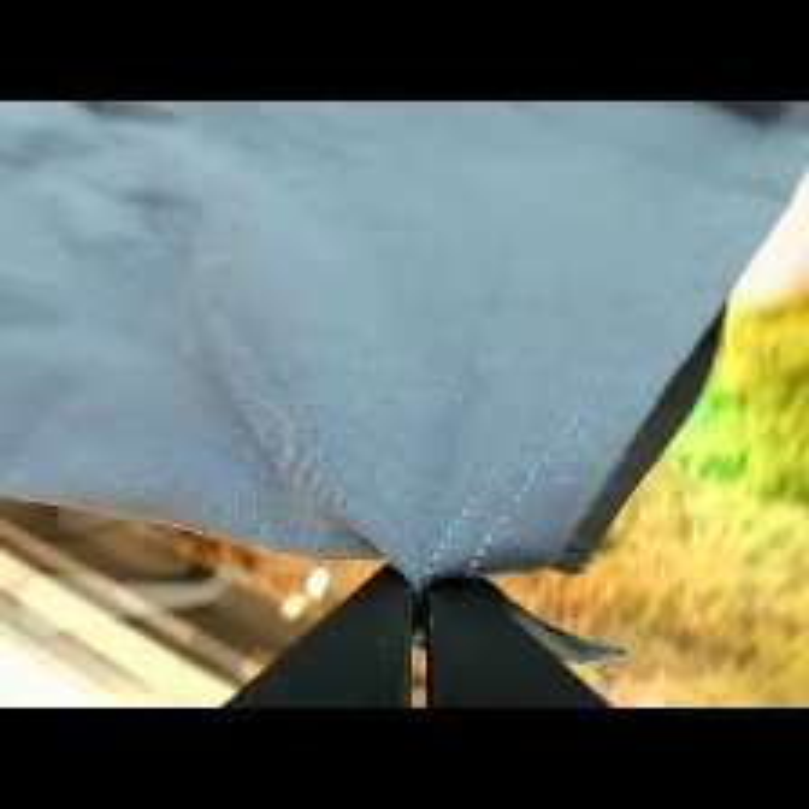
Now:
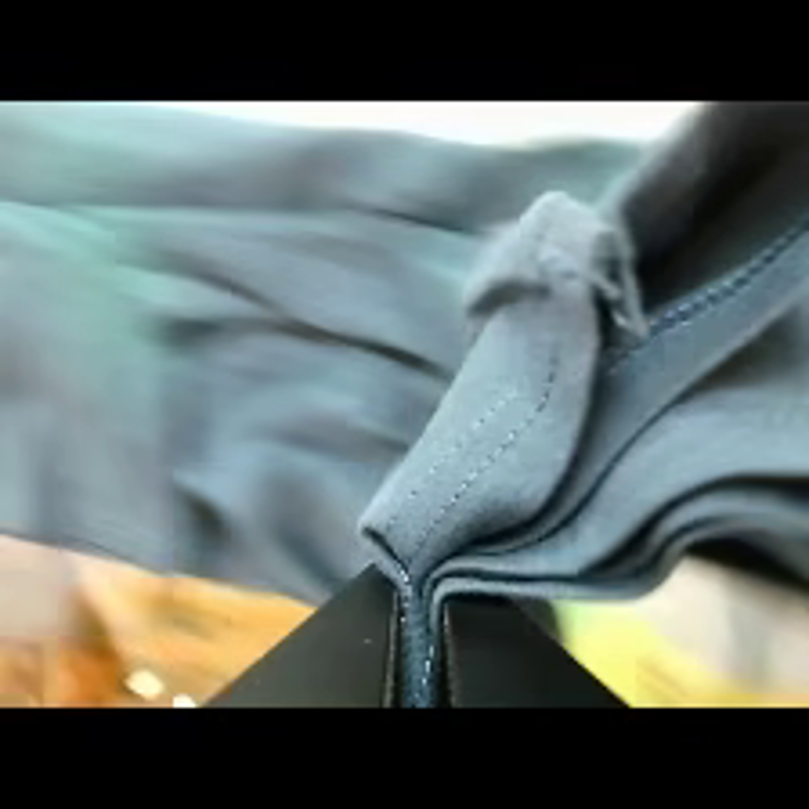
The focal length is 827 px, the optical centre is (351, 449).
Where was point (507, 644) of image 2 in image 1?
on the gripper
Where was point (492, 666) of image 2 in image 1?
on the gripper
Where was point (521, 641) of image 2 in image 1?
on the gripper
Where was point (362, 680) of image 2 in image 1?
on the gripper
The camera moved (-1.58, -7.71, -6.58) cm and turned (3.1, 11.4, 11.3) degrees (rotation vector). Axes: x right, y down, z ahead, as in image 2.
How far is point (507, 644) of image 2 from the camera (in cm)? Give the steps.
In image 1: it moves with the camera, so can't triangulate
Depth ~ 12.1 cm
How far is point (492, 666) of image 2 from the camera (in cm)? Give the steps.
In image 1: it moves with the camera, so can't triangulate
Depth ~ 11.4 cm
